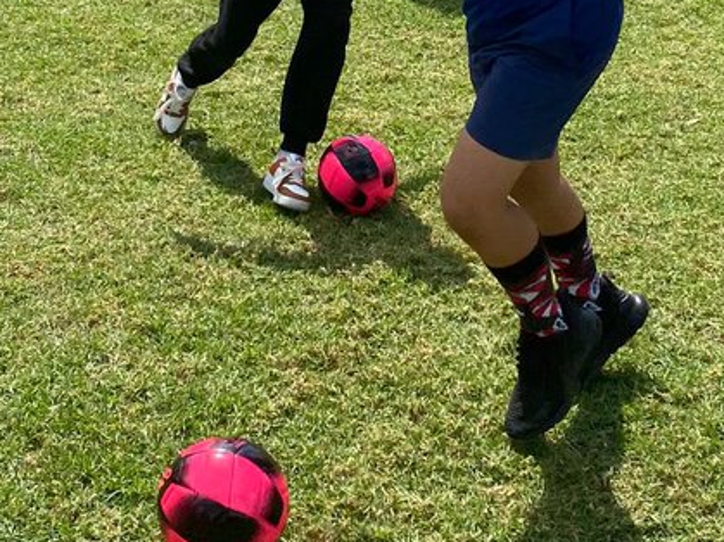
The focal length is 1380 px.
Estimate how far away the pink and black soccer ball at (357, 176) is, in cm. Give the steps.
Endpoints: (356, 135), (356, 217)
Actual span ≈ 27.8 cm
Span in pixels = 217 − 135 = 82 px
Distance = focal length × actual span / span in pixels = 1380 × 27.8 / 82 = 467.9 cm
